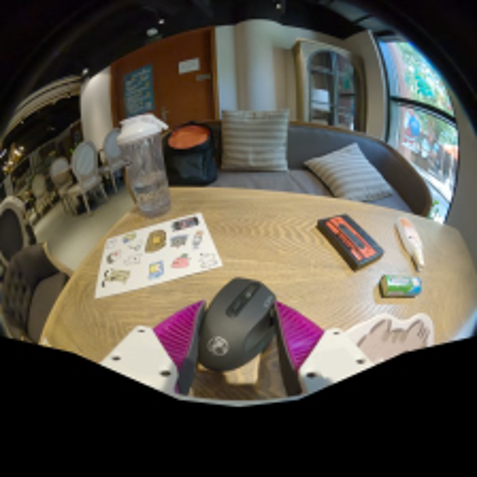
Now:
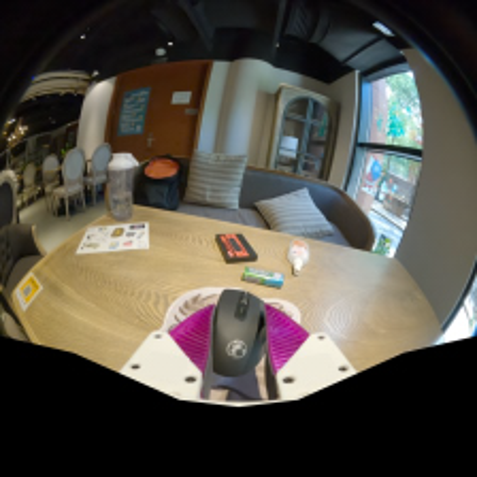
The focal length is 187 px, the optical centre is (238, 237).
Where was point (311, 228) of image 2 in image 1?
[373, 190]
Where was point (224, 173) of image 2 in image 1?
[265, 132]
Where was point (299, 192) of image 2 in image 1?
[350, 148]
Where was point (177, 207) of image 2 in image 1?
[217, 178]
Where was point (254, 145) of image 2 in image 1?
[281, 101]
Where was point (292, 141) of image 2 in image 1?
[323, 94]
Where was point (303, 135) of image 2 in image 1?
[334, 87]
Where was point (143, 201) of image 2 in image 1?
[176, 178]
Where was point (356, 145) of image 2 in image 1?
[389, 99]
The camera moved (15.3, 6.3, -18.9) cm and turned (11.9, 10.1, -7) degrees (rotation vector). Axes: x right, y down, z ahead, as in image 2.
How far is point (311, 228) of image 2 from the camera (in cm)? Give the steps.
In image 1: (373, 190)
Lens distortion: too large to triangulate
Depth by eye: about 120.7 cm
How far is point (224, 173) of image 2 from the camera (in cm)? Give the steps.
In image 1: (265, 132)
Lens distortion: too large to triangulate
Depth by eye: about 138.6 cm
